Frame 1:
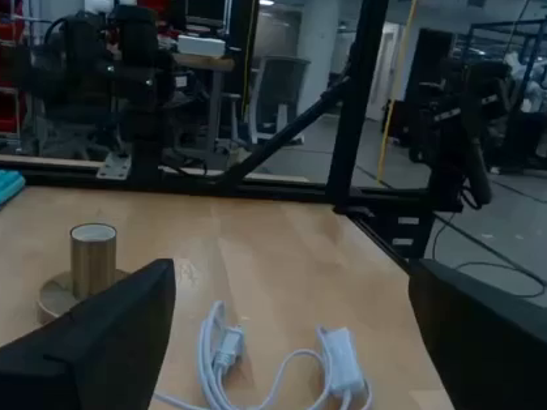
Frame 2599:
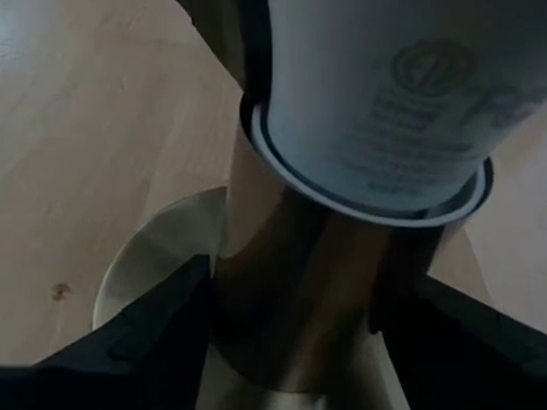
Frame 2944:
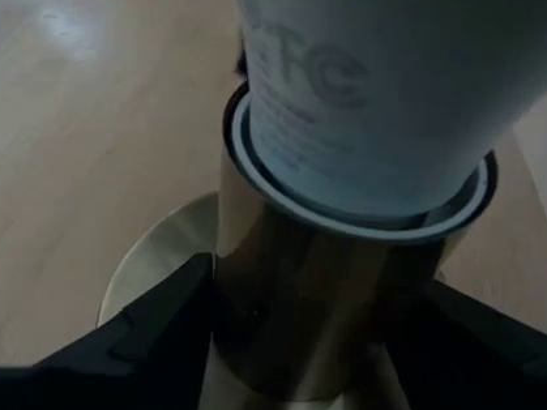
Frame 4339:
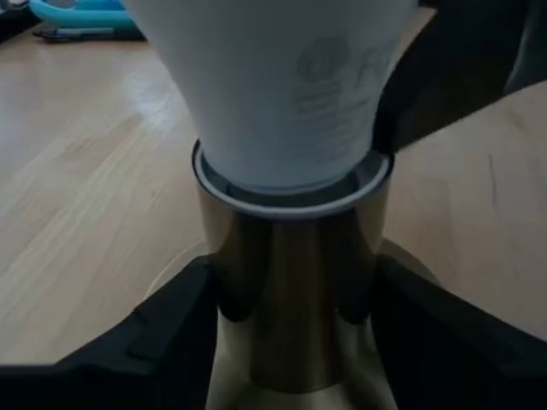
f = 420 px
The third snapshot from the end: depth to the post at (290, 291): 3 in
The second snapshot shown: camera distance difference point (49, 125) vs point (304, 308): 4 in
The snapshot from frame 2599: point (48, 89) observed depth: 7 in
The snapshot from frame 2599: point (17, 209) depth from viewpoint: 5 in
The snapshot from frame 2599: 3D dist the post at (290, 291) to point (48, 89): 6 in
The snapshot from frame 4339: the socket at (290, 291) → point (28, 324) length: 5 in
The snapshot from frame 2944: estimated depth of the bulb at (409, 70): 2 in
